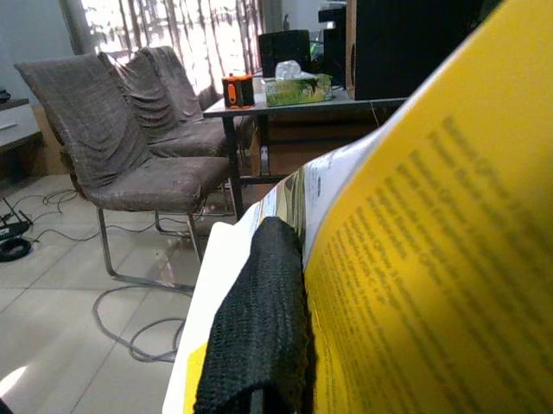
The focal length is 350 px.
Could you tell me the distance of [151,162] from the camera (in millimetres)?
1461

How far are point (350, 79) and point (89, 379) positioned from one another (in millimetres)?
1156

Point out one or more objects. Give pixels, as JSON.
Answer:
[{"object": "yellow printed package", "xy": [414, 260]}]

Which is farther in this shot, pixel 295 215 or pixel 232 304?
pixel 295 215

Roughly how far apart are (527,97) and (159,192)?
121.2cm

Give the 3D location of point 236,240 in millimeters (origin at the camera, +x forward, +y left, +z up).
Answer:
(143, 16, -15)

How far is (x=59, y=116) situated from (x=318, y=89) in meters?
0.866

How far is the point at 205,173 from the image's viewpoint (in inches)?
51.17

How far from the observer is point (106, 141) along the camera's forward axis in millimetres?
1323

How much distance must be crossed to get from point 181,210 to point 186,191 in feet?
0.206

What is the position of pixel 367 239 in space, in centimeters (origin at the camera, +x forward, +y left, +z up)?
(6.2, -1.6, -0.7)

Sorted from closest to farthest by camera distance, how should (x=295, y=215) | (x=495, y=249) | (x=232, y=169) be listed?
(x=495, y=249) < (x=295, y=215) < (x=232, y=169)

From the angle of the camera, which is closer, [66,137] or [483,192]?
[483,192]

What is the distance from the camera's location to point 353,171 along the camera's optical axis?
6.6cm

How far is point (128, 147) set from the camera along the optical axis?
4.633 ft

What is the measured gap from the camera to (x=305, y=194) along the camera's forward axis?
9.2cm

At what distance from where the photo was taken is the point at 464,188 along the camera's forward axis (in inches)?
2.14

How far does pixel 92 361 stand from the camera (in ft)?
3.493
